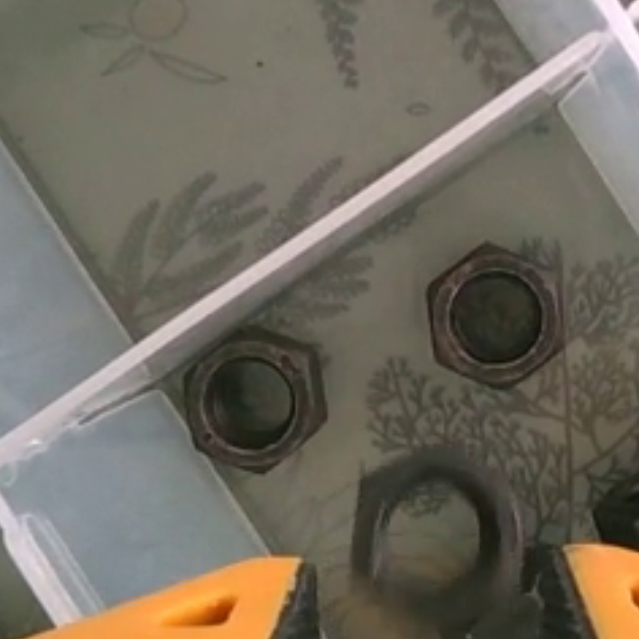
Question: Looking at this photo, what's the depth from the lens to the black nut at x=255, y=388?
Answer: About 149 mm.

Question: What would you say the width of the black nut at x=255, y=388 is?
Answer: About 19 mm.

